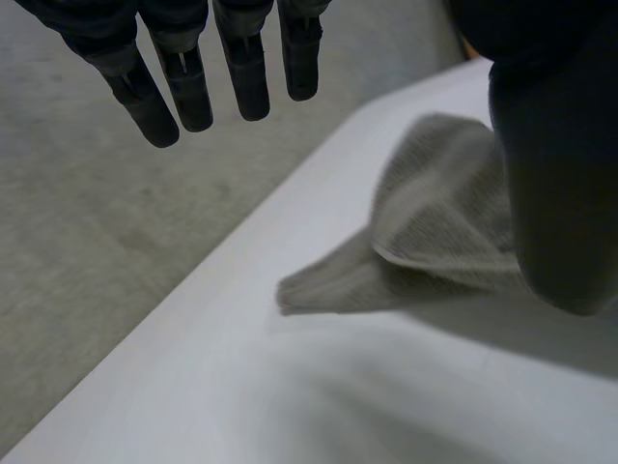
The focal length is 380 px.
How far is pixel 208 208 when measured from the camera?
0.690m

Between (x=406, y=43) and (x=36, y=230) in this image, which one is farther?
(x=406, y=43)

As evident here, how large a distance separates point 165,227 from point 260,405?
1.414 feet

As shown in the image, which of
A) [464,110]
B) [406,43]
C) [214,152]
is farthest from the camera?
[406,43]

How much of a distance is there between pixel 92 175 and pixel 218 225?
22.1 cm

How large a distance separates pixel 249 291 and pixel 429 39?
1044mm

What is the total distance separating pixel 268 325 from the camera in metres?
0.377

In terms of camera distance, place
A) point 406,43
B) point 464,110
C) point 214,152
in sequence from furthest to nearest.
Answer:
point 406,43
point 214,152
point 464,110

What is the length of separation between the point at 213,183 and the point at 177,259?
15.4 cm

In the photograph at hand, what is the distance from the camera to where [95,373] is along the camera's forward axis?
1.801 ft

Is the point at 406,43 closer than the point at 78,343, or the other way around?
the point at 78,343

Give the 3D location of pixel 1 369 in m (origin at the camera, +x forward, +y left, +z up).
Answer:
(0.504, 0.413, -0.180)

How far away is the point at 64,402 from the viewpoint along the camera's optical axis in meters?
0.531

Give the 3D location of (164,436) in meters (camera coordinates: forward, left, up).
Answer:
(0.333, 0.129, -0.178)

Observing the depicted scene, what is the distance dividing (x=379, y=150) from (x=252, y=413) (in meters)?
0.437

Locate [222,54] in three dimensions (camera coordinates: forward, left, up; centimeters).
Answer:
(71.5, 16.6, 34.2)

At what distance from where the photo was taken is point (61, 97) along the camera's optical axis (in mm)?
549

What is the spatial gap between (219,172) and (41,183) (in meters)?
0.279

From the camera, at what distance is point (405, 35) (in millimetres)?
1067

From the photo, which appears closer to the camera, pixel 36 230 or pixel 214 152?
pixel 36 230

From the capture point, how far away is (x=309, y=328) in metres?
0.334

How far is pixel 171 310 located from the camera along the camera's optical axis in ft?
1.869

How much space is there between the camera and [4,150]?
0.507m
